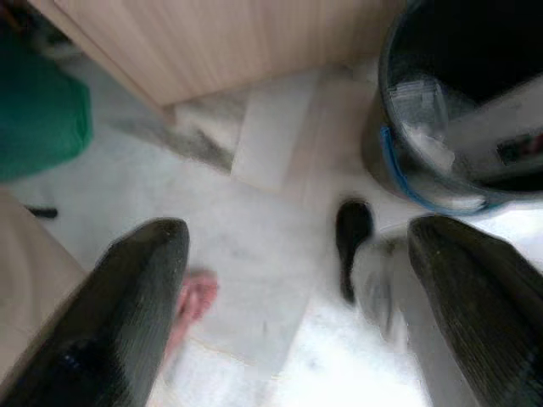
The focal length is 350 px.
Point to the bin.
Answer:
(399, 111)

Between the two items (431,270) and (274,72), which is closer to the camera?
(431,270)

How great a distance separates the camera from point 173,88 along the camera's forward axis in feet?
1.827

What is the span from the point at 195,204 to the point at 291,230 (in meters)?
0.191

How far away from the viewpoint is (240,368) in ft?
2.023

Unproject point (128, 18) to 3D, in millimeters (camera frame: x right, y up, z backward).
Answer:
(-159, 200, -371)

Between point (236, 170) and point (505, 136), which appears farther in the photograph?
point (236, 170)

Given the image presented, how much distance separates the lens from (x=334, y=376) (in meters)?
0.605

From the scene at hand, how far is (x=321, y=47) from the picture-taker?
54.2cm

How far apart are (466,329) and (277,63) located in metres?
0.552

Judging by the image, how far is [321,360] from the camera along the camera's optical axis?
0.610 m

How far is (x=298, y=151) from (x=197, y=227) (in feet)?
0.795

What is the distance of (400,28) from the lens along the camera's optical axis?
1.347ft

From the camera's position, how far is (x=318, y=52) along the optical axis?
1.840 ft

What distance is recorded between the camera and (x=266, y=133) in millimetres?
669

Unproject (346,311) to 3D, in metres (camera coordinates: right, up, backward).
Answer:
(0.130, -0.198, -0.618)

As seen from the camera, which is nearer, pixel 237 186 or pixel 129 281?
pixel 129 281

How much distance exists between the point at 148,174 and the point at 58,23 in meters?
0.351
